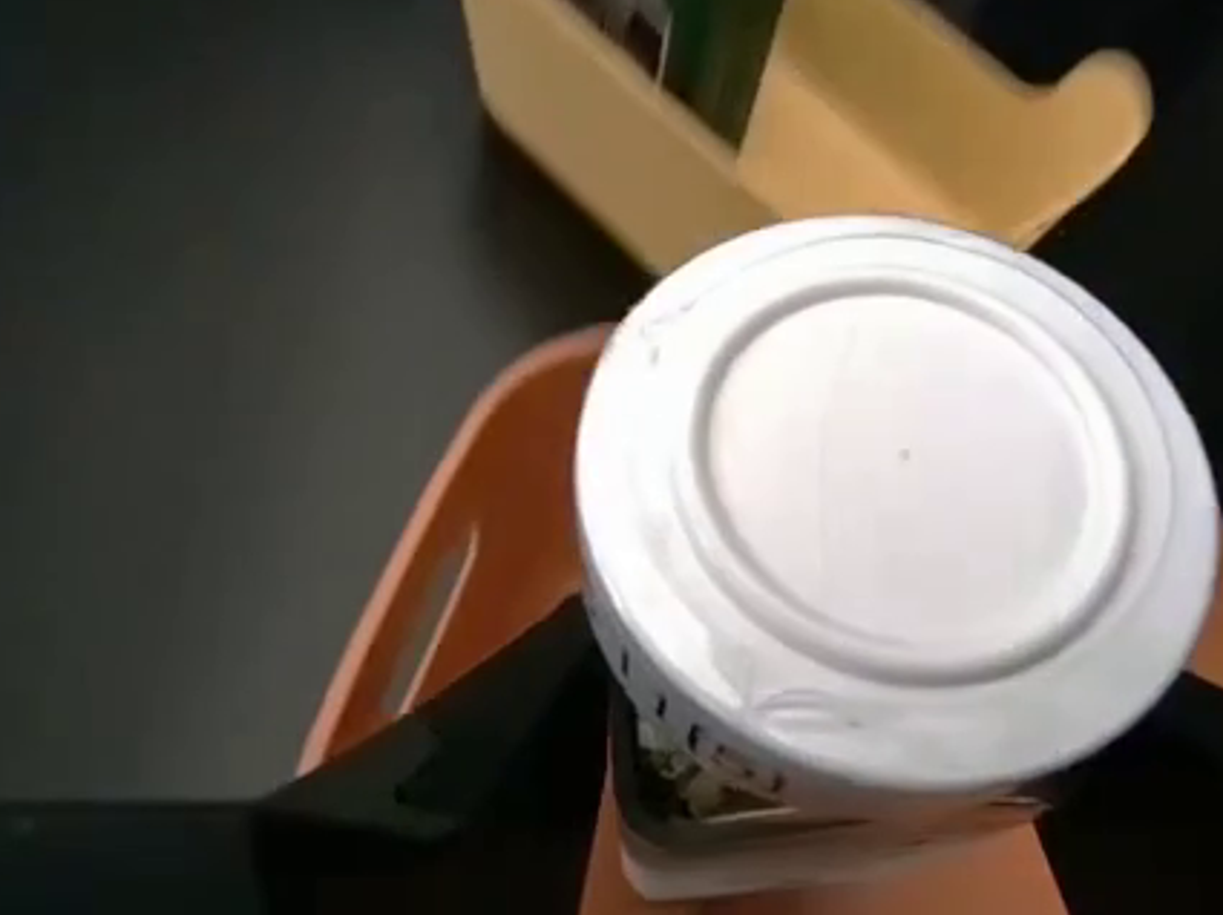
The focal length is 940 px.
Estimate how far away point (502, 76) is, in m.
0.230
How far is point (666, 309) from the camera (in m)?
0.075
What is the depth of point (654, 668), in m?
0.062
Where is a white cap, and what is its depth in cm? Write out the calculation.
Location: (899, 490)
Endpoints: (582, 543), (1206, 476)
Apparent size = sqrt((1206 - 582)^2 + (543 - 476)^2) = 628 px
Physical size ≈ 4.7 cm
Depth = focal length * physical size / apparent size = 940 * 4.7 / 628 = 7.0 cm
